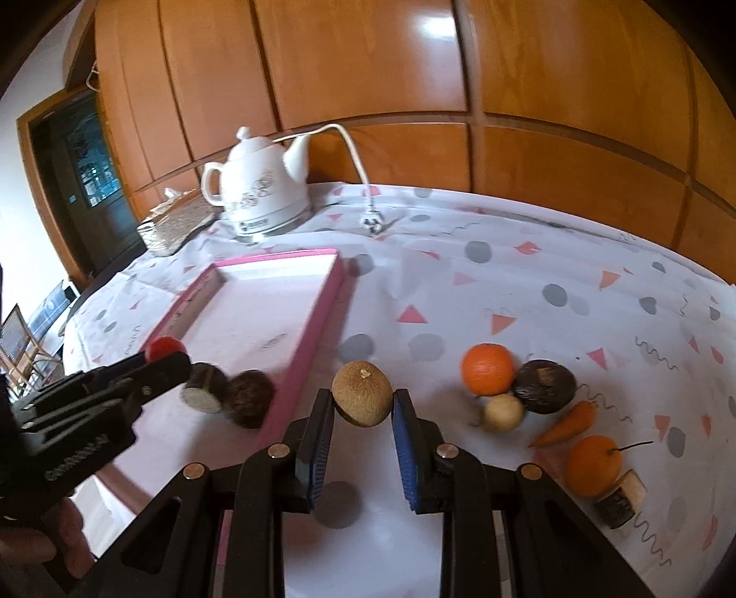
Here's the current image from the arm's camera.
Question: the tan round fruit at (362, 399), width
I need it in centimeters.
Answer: 2.8 centimeters

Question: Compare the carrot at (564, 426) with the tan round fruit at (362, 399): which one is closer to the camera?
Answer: the tan round fruit

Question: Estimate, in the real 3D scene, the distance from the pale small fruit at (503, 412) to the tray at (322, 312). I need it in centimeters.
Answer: 16.3 centimeters

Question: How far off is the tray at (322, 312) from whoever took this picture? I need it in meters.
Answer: 0.242 meters

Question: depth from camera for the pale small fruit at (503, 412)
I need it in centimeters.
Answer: 15.1 centimeters

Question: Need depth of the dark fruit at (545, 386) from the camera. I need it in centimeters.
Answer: 15.2 centimeters

